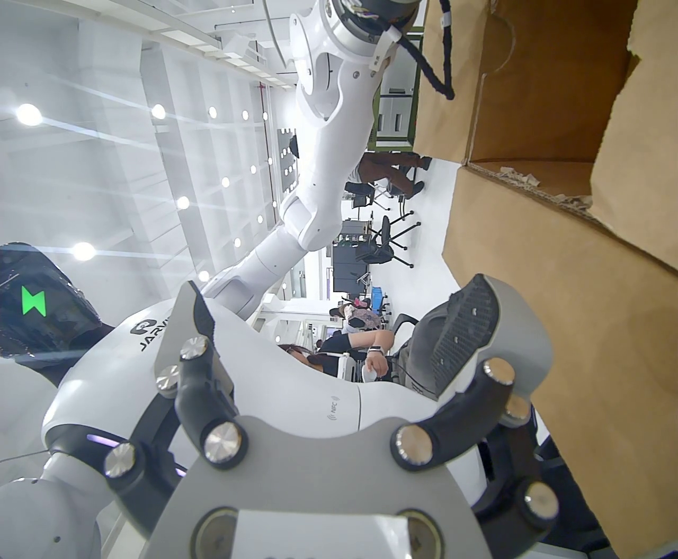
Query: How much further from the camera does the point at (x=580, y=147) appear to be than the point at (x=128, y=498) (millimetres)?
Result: 205
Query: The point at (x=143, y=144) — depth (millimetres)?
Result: 4007
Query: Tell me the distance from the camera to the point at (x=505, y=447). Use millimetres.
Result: 69
